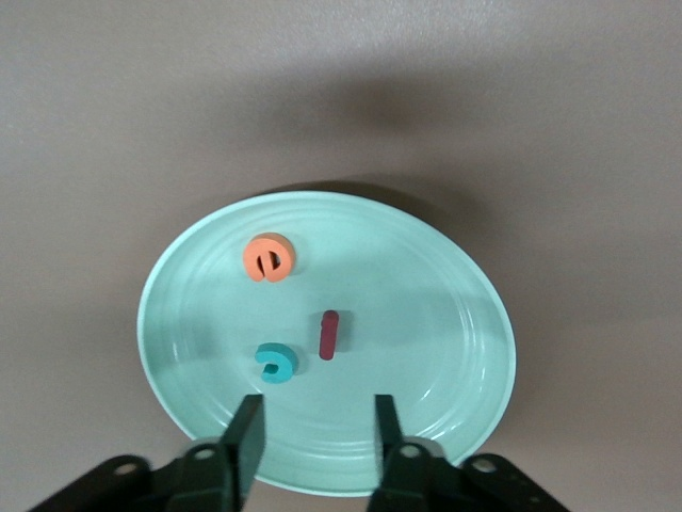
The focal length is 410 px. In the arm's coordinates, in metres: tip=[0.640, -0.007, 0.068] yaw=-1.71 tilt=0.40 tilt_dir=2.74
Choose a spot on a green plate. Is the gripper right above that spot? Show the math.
Green plate: pixel (458, 320)
Spot straight below the gripper: (337, 323)
Offset right in the image ≈ 0.063 m
Offset up in the image ≈ 0.006 m
Image right, in the arm's axes = (cos(yaw), sin(yaw)) = (cos(-1.71), sin(-1.71)) = (-0.139, -0.990)
Image up, in the arm's axes = (-sin(yaw), cos(yaw)) = (0.990, -0.139)
Move = offset right × image right + offset up × image up = 0.063 × (-0.139, -0.990) + 0.006 × (0.990, -0.139) = (-0.003, -0.063) m
New position = tip + move = (0.640, -0.007) + (-0.003, -0.063) = (0.637, -0.070) m
Distance to move = √((-0.003)² + (-0.063)²) = 0.063 m
Lined up (within 0.02 m)? 0.063 ≥ 0.02, so no
